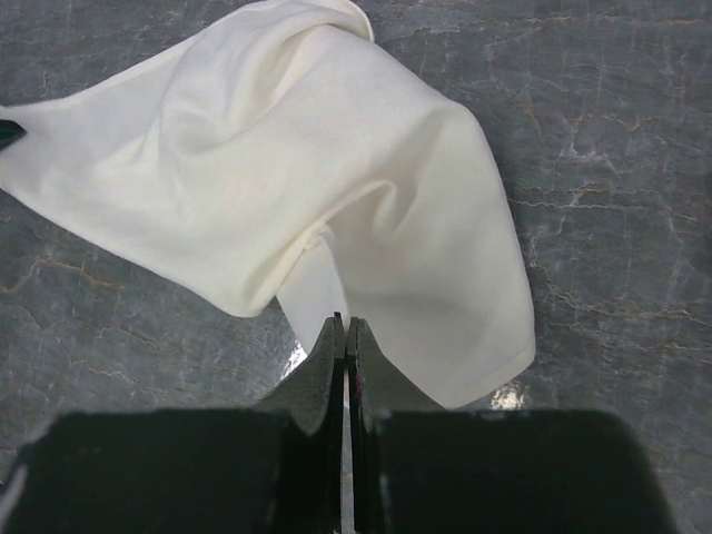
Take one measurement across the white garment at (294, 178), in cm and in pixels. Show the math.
Real span ~ 21.4 cm
Opposite edges: (226, 310), (371, 32)
Span in pixels = sqrt((371 - 226)**2 + (310 - 32)**2) = 314 px
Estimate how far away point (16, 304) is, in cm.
36.1
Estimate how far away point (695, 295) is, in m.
0.245
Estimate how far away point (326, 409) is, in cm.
7.7
